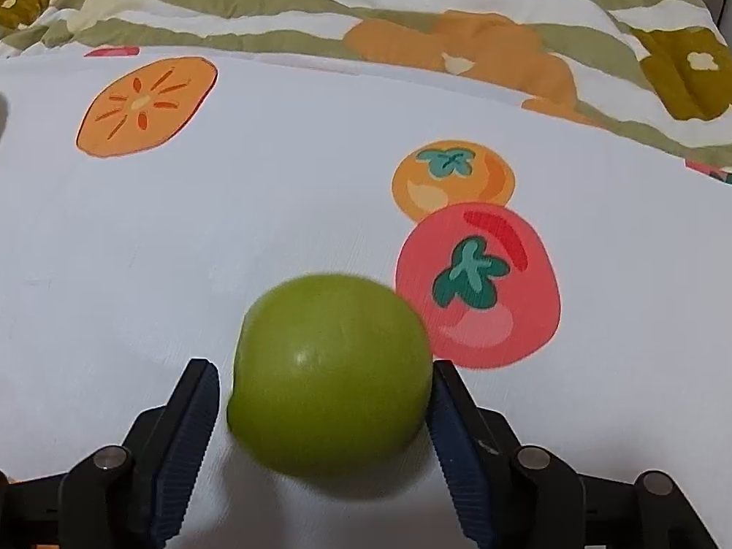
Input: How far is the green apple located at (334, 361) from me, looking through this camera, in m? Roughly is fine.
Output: 0.09 metres
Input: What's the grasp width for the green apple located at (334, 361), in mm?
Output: 45 millimetres
